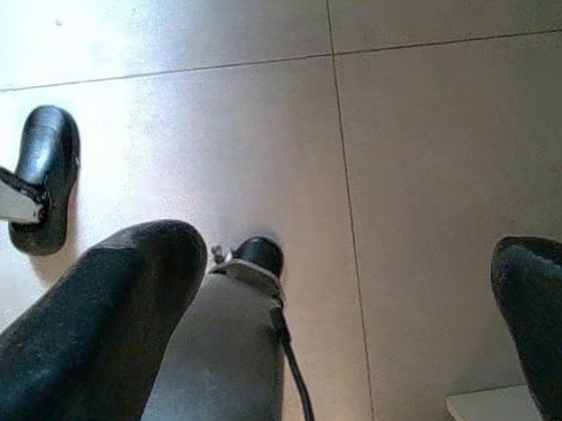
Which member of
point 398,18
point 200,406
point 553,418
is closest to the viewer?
point 553,418

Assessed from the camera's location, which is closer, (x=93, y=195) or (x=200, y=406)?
(x=200, y=406)

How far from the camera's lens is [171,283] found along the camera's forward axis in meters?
0.089

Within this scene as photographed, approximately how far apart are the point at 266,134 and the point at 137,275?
52.7 centimetres

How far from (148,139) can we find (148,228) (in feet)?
1.759

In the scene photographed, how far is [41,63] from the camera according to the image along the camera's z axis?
59.5 cm

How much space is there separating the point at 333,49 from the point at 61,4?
0.343m

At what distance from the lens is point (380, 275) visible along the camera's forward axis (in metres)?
0.603

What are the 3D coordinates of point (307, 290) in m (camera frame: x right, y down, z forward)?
(0.035, 0.106, 0.612)

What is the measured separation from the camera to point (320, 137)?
58.5 cm

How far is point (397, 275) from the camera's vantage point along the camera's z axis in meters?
0.602

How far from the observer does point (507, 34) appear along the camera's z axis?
56.9 cm

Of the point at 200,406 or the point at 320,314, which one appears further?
the point at 320,314

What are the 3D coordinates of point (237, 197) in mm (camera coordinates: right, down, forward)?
(-55, -16, 601)

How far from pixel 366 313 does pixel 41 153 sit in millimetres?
459

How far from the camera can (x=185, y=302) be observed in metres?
0.100

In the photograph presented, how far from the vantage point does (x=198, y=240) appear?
0.352 ft

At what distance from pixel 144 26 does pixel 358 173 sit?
1.063 ft

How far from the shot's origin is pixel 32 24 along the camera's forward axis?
593 mm

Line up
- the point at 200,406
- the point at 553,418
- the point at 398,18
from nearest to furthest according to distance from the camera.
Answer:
1. the point at 553,418
2. the point at 200,406
3. the point at 398,18

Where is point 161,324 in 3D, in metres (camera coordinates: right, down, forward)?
(-0.021, 0.020, 0.085)

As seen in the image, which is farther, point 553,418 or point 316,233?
point 316,233
